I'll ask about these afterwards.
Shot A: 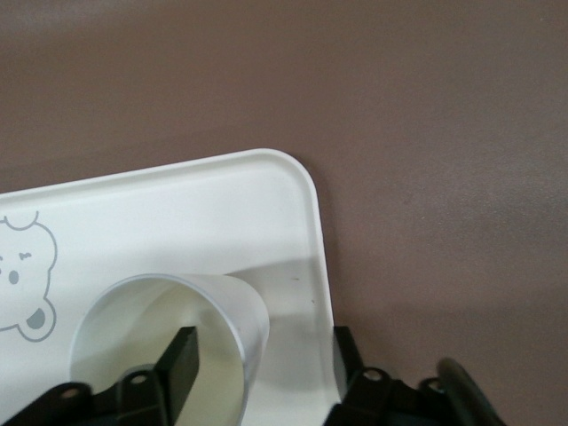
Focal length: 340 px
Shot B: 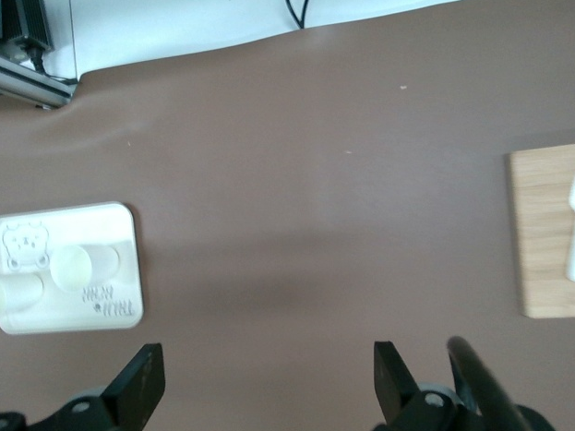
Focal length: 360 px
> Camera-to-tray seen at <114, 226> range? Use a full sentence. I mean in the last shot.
The distance from the camera to the tray seen at <114, 226> is 63.8 centimetres.
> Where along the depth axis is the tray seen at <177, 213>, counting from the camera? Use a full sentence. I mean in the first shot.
Relative to the camera, the tray seen at <177, 213> sits at a depth of 22.2 centimetres.
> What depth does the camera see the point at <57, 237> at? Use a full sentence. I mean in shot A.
The image puts the point at <57, 237> at a depth of 23.6 centimetres.
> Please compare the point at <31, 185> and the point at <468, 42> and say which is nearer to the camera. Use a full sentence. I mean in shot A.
Of the point at <31, 185> and the point at <468, 42>, the one in front from the camera's view is the point at <468, 42>.
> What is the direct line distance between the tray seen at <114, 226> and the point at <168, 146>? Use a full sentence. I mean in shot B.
The real-world distance between the tray seen at <114, 226> and the point at <168, 146> is approximately 17.4 centimetres.
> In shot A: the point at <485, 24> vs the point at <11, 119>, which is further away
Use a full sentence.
Between the point at <485, 24> and the point at <11, 119>, the greater distance from the camera belongs to the point at <11, 119>.
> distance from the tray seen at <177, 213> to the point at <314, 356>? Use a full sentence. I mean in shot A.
The distance from the tray seen at <177, 213> to the point at <314, 356> is 12.3 centimetres.
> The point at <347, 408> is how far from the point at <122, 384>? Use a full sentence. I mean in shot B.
The distance of the point at <122, 384> from the point at <347, 408> is about 53.5 centimetres.
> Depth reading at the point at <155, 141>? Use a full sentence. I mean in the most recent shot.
The point at <155, 141> appears at a camera distance of 62.2 centimetres.
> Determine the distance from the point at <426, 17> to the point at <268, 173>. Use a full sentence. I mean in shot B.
Measured in 3D, the distance from the point at <426, 17> to the point at <268, 173> is 33.7 centimetres.
